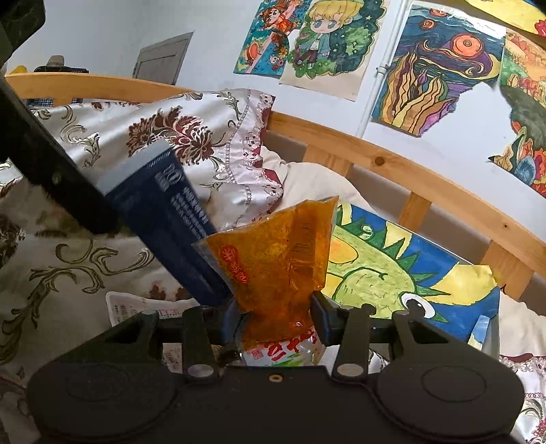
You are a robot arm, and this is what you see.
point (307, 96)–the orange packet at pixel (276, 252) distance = 62.7 centimetres
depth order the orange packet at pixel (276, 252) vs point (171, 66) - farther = point (171, 66)
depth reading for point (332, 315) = 9.9 centimetres
